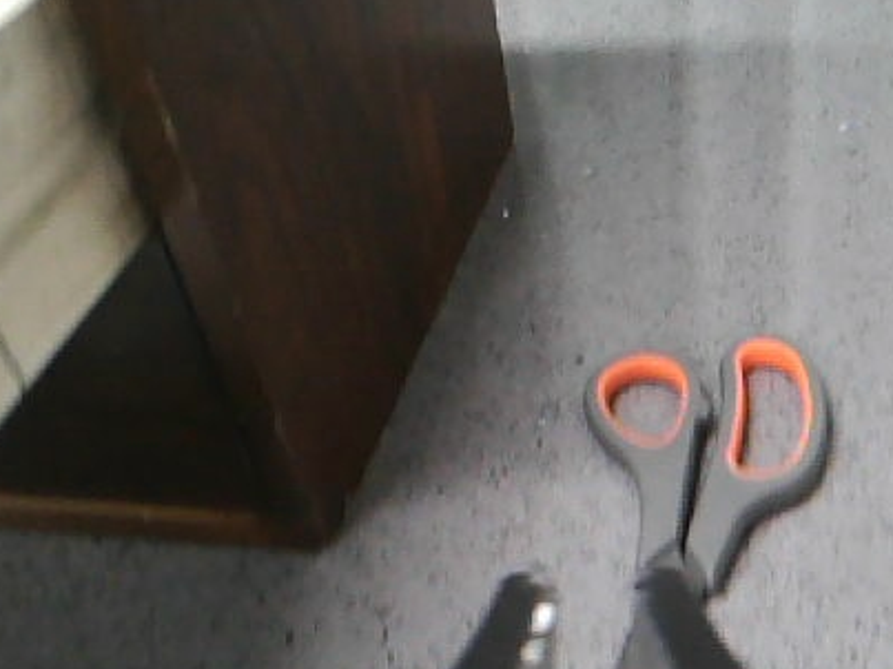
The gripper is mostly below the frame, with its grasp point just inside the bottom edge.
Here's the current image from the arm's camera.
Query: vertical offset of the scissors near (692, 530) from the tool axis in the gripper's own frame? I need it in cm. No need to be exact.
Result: down by 9 cm
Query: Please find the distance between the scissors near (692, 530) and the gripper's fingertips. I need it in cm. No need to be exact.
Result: 20 cm
